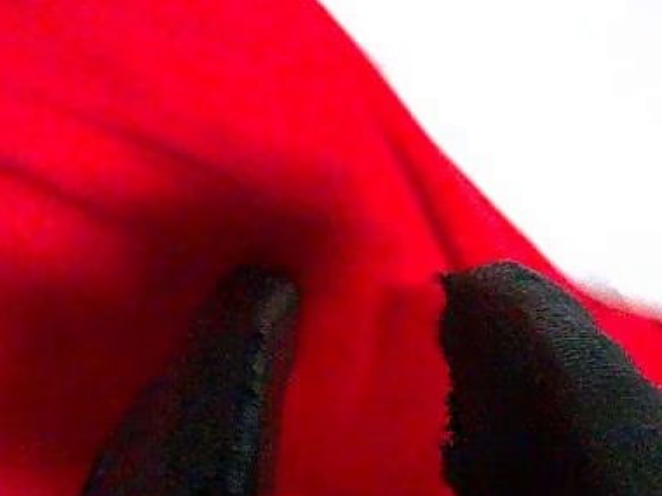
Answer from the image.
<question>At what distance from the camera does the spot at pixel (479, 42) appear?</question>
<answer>20.9 centimetres</answer>
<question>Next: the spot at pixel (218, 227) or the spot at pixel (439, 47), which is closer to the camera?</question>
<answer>the spot at pixel (218, 227)</answer>
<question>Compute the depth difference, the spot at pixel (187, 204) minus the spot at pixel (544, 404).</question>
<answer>2.9 centimetres</answer>
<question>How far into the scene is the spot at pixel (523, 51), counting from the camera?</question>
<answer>22.3 centimetres</answer>
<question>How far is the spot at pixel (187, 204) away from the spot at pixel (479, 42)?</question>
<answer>14.0 centimetres</answer>
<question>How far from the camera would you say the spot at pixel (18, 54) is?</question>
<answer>8.9 centimetres</answer>
